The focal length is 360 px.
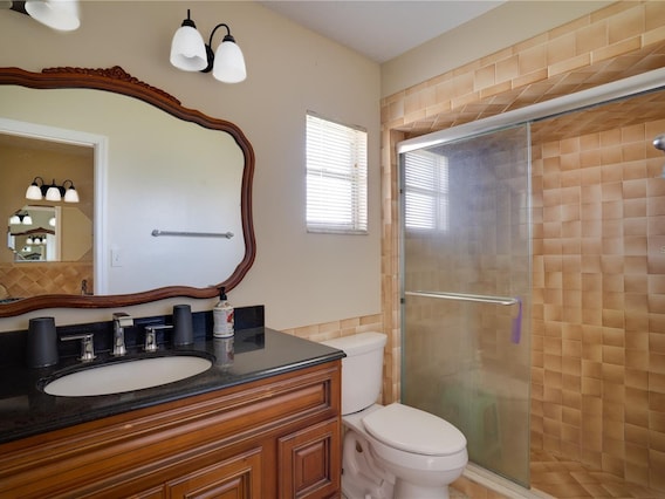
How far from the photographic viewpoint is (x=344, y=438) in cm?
194

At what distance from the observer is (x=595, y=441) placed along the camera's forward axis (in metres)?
2.28

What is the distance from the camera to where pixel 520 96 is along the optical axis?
1778 mm

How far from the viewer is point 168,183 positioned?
4.98ft

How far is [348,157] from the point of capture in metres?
2.18

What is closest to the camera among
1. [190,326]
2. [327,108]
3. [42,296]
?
[42,296]

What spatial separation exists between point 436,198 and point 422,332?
83 centimetres

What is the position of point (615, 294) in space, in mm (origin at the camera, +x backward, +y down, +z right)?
(-2215, 272, 1709)

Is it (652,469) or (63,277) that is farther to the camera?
(652,469)

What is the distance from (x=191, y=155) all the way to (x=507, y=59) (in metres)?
1.54

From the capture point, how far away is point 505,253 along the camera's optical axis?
75.6 inches

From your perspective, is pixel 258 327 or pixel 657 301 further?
pixel 657 301

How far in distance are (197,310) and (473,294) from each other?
147 cm

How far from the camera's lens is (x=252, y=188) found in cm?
174

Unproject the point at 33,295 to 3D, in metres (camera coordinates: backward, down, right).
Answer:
(-1.22, 0.16, -1.02)

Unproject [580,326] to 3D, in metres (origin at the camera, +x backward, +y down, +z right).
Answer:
(-2.36, 0.49, 1.60)

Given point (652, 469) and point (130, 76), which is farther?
point (652, 469)

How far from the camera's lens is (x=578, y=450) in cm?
233

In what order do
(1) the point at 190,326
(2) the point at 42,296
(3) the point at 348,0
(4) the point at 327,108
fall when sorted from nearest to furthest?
1. (2) the point at 42,296
2. (1) the point at 190,326
3. (3) the point at 348,0
4. (4) the point at 327,108

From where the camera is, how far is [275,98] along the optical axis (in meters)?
1.83

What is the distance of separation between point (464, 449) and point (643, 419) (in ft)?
4.39

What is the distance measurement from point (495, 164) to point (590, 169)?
84 centimetres

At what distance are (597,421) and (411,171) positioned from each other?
194cm
